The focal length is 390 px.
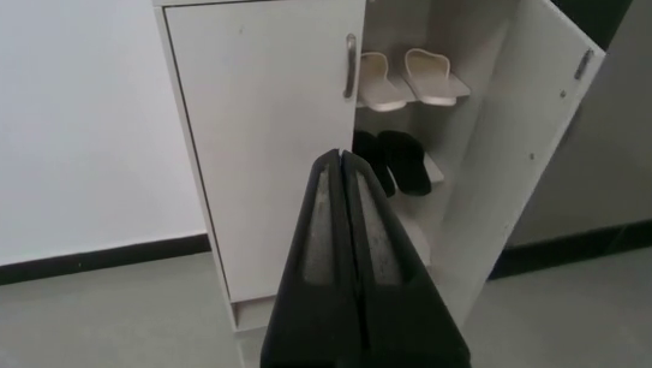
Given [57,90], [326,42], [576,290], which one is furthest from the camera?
[576,290]

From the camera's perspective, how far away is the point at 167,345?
40.64 inches

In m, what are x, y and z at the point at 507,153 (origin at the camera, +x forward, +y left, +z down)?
(0.747, -0.337, -0.058)

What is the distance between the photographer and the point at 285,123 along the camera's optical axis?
2.130 feet

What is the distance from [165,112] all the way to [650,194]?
1361 mm

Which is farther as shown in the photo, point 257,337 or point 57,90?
point 257,337

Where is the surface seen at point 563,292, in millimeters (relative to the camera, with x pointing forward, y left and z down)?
(1225, -723, 332)

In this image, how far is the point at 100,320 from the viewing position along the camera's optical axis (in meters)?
1.06

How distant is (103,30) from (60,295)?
0.79 m

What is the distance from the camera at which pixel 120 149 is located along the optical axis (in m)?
0.94

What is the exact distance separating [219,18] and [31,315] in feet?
3.47

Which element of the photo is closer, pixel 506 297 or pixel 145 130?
pixel 145 130

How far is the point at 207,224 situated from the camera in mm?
738

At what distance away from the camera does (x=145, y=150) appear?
96.0 centimetres

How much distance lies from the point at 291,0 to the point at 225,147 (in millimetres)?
254

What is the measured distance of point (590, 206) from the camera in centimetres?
110.8

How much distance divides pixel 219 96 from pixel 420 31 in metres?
0.59

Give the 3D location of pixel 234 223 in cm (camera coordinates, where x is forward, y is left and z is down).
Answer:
(77.0, 18.5, 7.7)

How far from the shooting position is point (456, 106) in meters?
0.87

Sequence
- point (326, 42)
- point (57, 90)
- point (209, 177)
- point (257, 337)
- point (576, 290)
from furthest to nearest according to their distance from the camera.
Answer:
point (576, 290)
point (257, 337)
point (57, 90)
point (209, 177)
point (326, 42)

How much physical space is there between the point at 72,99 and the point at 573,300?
146.3cm

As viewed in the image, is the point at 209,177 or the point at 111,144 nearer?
the point at 209,177

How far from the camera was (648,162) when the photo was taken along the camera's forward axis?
105.6cm
